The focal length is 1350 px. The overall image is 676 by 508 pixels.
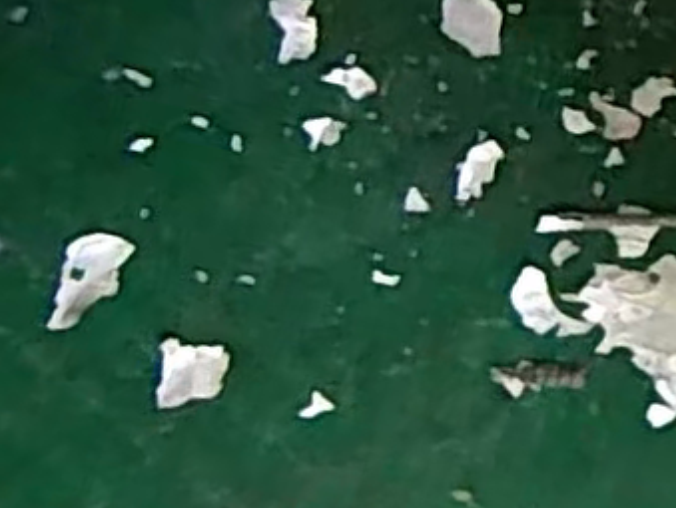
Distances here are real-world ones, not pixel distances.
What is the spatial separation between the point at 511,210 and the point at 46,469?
0.760 feet

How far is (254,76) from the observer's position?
674 millimetres

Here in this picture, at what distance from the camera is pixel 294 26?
686 millimetres

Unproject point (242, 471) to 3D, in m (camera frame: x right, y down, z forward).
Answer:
(-0.039, 0.090, 0.563)

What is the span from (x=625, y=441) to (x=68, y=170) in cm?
29.2

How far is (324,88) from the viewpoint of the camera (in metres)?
0.660

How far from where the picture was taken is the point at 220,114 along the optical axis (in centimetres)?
66.3

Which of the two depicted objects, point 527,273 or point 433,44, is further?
point 433,44

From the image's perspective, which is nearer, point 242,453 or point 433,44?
point 242,453

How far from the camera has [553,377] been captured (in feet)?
1.863

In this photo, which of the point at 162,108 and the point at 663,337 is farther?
the point at 162,108

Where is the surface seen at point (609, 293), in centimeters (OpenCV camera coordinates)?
(11.8, 1.7, 58.4)

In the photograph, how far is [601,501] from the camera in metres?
0.538

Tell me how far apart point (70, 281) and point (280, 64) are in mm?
150

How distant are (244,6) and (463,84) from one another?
0.124 metres

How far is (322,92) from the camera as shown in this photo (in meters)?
0.659

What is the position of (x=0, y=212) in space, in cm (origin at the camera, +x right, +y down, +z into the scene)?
(-15.7, -1.9, 64.8)

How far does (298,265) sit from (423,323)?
65mm

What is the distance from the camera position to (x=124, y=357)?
1.968ft

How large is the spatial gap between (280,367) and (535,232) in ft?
0.424

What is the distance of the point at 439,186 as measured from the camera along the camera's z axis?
627 millimetres
